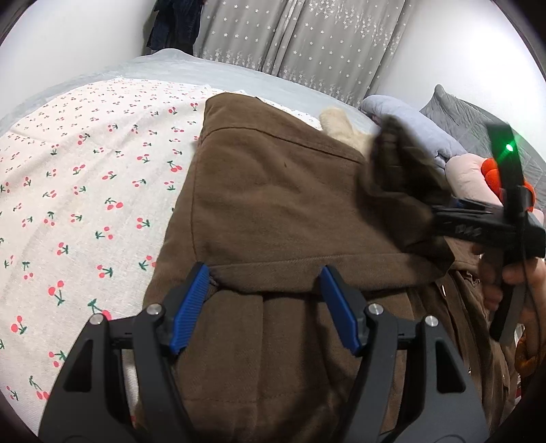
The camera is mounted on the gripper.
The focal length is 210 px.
[request] Estimate the true distance between point (443, 167) and the large brown coat at (273, 204).
a. 167.3 centimeters
b. 284.3 centimeters
c. 58.0 centimeters
d. 98.5 centimeters
[reply] d
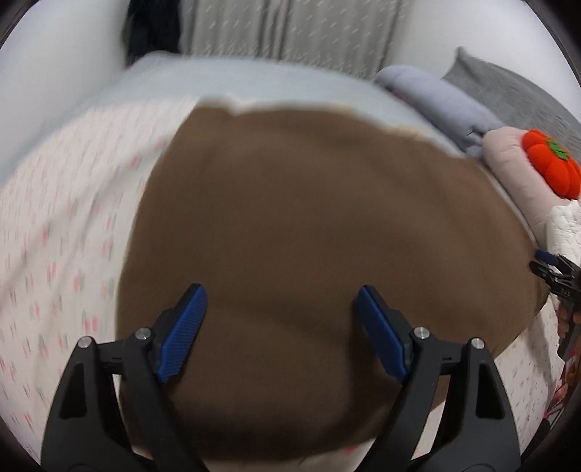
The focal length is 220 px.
[request] Estimate the true distance between point (240, 310) and the large brown garment at (312, 225).
a. 7.9 centimeters
b. 5.4 centimeters
[reply] a
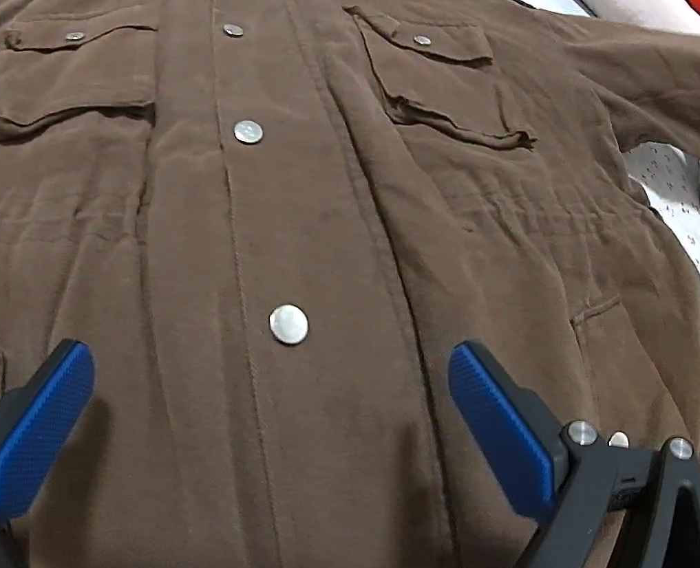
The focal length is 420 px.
[request] Estimate the true distance between point (208, 497) and point (570, 256).
a. 37.1 centimeters
b. 22.2 centimeters
c. 13.3 centimeters
d. 62.1 centimeters
[reply] b
